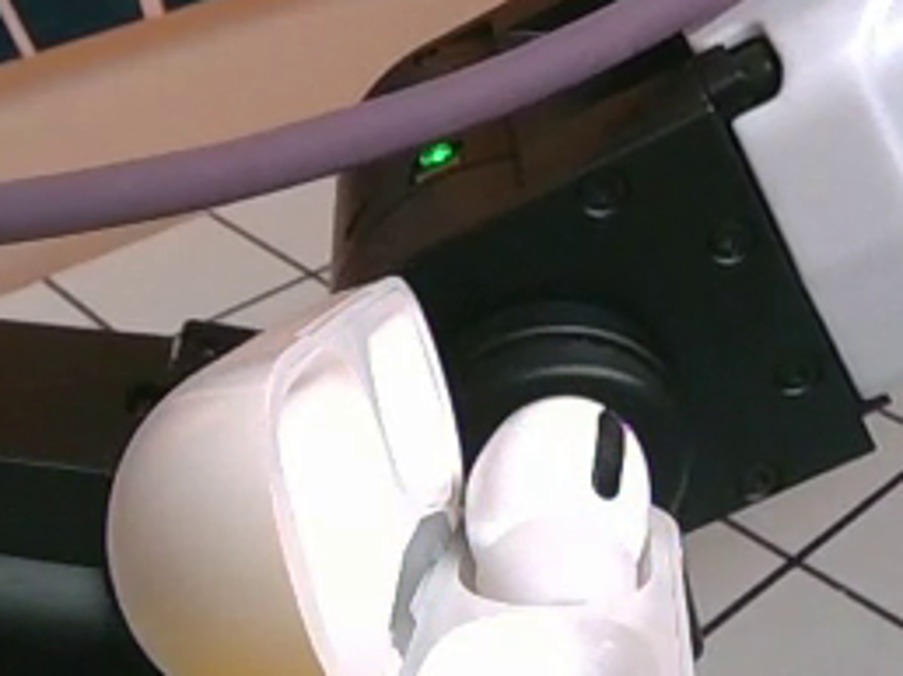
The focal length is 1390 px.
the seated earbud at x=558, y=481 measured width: 1.5cm
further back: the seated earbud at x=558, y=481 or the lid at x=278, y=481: The seated earbud
